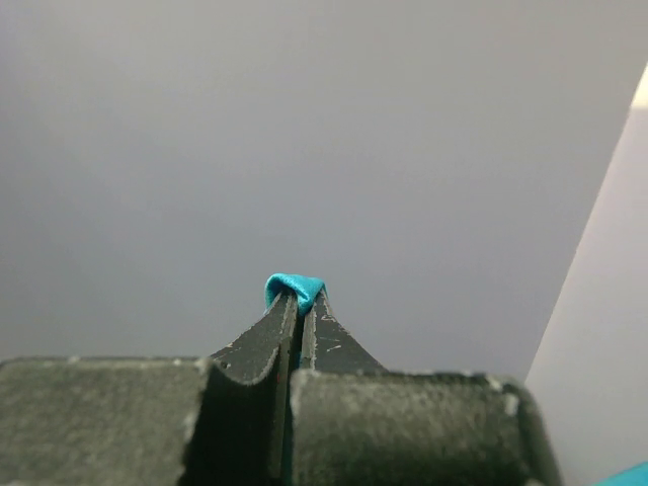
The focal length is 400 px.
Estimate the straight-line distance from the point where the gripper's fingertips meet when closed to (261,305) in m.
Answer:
0.62

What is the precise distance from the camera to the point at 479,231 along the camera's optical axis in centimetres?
83.7

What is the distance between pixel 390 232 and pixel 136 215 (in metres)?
0.46

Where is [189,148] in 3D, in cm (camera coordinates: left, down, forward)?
(21.1, -15.5, 62.9)

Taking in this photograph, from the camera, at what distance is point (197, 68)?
1.952 feet

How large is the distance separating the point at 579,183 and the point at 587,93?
18.9 centimetres

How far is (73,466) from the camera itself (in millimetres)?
29

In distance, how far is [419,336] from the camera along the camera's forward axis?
0.89 m

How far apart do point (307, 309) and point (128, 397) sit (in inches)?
3.39

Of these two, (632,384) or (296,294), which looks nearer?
(296,294)

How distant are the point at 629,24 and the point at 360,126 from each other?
1.923ft

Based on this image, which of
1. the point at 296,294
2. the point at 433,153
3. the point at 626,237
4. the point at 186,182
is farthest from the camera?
the point at 626,237

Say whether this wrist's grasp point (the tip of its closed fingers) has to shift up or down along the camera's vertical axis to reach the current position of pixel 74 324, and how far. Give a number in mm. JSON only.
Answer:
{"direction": "down", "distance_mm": 117}

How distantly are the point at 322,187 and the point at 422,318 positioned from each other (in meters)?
0.38

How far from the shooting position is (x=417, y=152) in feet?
2.42

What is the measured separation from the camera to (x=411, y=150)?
73.2 cm

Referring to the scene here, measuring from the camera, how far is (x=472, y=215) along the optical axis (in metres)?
0.82

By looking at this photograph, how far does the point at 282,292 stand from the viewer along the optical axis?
132 mm

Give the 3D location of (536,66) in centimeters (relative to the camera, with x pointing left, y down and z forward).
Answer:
(-40.7, -34.1, 74.6)

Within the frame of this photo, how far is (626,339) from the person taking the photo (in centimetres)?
81.0

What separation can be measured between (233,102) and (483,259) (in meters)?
0.61

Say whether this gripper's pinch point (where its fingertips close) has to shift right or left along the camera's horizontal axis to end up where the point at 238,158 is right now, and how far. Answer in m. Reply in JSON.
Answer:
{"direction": "left", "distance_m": 0.133}

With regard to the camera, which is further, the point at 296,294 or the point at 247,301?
the point at 247,301

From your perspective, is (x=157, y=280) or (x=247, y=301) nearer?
(x=157, y=280)

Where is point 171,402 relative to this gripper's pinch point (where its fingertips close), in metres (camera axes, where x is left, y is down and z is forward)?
(0.007, -0.005, -0.117)

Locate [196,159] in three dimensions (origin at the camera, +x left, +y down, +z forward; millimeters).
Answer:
(202, -139, 637)

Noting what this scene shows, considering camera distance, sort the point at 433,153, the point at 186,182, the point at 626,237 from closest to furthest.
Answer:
1. the point at 186,182
2. the point at 433,153
3. the point at 626,237
